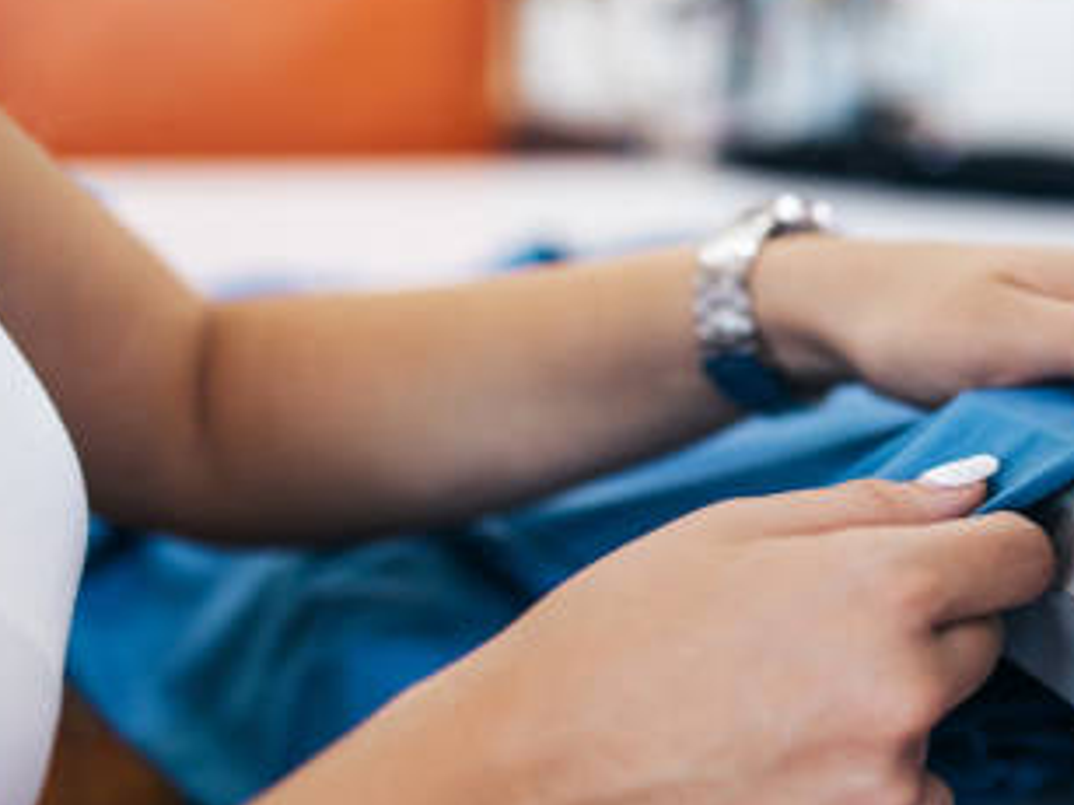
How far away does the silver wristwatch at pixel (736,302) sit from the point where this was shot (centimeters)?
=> 66.6 cm
